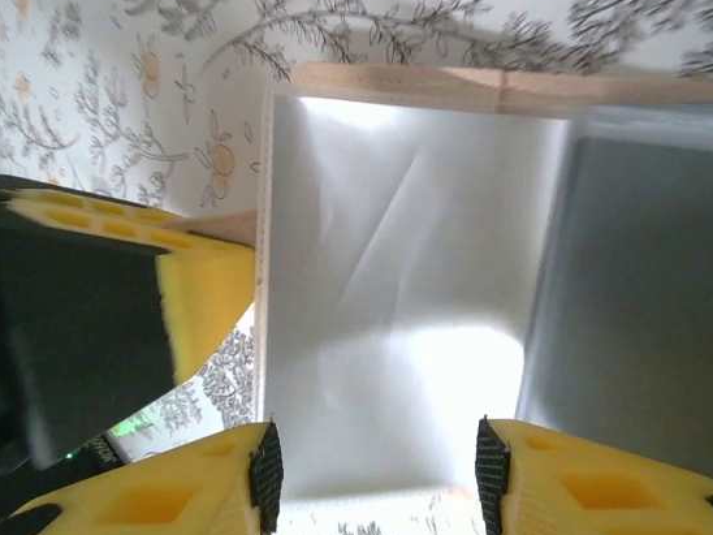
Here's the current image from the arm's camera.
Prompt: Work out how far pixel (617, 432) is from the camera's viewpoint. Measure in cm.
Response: 10.8 cm

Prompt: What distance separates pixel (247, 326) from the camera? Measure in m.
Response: 0.192 m

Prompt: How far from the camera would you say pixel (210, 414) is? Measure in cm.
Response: 22.4 cm

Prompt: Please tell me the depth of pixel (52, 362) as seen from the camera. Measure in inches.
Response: 4.4 in

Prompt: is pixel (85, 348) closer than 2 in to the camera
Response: no

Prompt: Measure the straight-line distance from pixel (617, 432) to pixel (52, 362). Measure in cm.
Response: 12.3 cm

